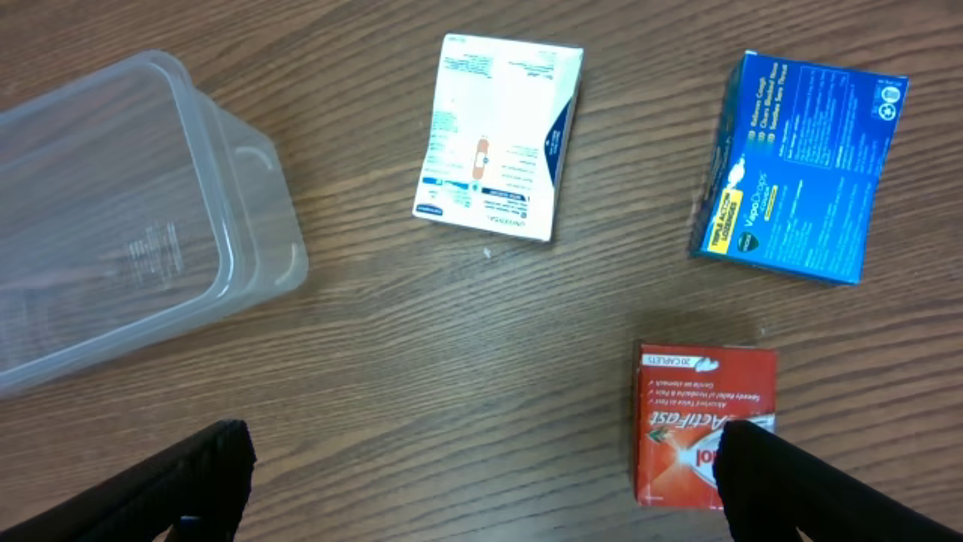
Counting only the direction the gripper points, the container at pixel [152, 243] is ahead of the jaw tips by 25.3 cm.
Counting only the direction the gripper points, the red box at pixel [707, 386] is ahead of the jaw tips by 14.1 cm.
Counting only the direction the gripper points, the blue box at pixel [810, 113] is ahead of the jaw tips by 19.8 cm.
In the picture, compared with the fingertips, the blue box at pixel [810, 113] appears higher.
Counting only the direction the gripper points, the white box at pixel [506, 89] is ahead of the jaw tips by 22.2 cm.
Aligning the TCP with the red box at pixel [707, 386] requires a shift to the right.
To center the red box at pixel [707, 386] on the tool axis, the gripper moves 12.3 cm to the right and 9.5 cm down.
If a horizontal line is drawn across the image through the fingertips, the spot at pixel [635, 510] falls below it.
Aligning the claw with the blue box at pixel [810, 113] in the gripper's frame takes 17.6 cm to the right and 3.9 cm up.
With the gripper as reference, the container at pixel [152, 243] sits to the left.
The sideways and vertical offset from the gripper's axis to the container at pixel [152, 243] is 23.7 cm to the left and 5.8 cm down.
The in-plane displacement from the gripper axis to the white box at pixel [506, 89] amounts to 1.5 cm to the right and 4.9 cm up.
